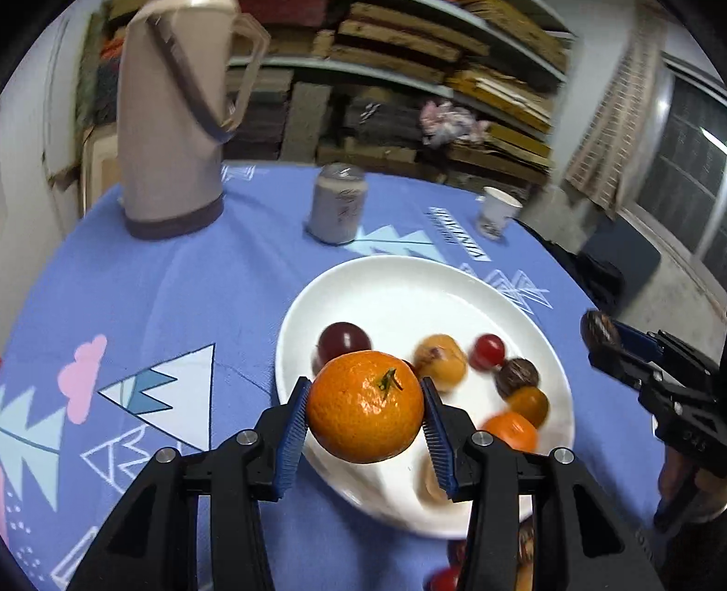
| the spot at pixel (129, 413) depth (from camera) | 14.0 centimetres |
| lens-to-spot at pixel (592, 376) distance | 27.1 centimetres |
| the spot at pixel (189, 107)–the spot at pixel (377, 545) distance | 40.6 centimetres |
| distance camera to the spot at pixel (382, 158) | 125.5 centimetres |
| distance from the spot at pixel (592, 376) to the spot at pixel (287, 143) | 135.8 centimetres |
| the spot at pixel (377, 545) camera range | 12.2 centimetres |
